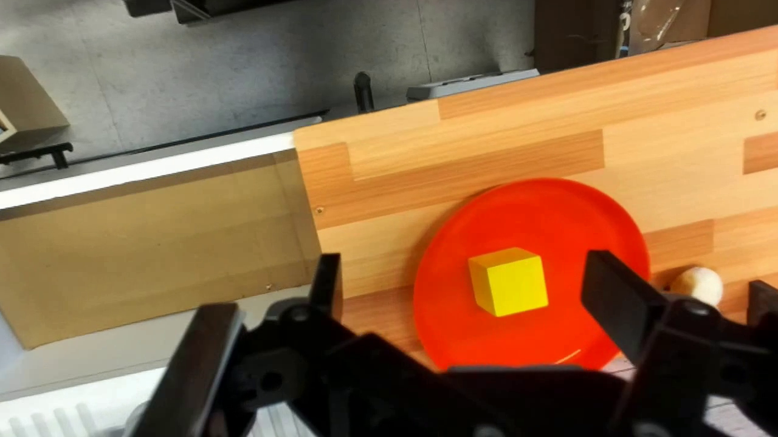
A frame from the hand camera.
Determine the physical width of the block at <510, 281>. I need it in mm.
57
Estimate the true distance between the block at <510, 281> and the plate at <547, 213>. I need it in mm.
65
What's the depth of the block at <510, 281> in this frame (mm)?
343
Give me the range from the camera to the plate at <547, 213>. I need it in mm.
359
